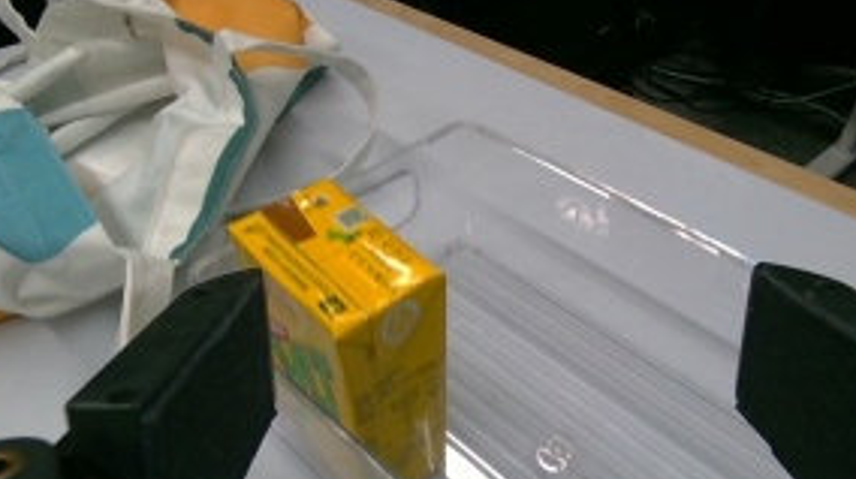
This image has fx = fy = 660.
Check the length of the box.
Around 9 cm
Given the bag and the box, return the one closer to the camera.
The box
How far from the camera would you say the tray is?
Around 32 cm
